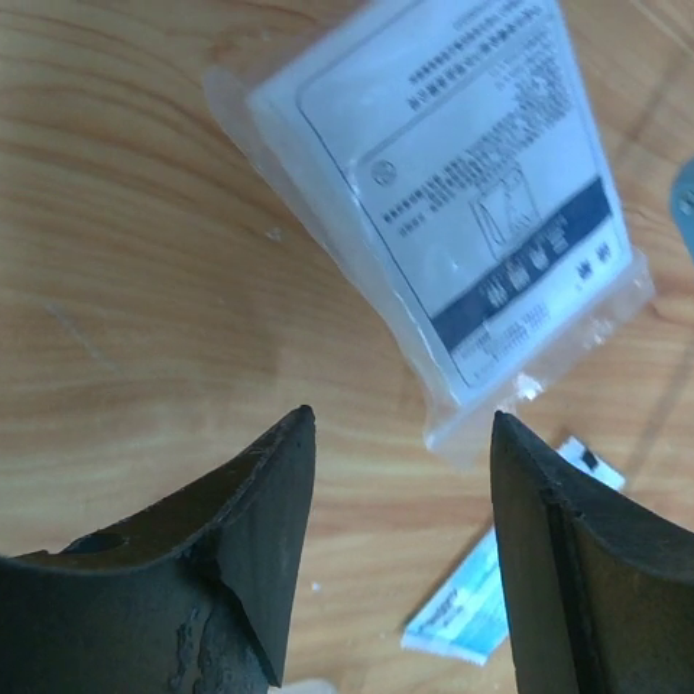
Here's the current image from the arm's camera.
1. side-to-side offset of the blue-and-white pad packet at (460, 625) from fingertips
No need to be exact. Spell it out.
one inch to the right
2. What's the range from the camera to the blue-and-white pad packet at (460, 625)? No need to be exact. Spell it out.
ten inches
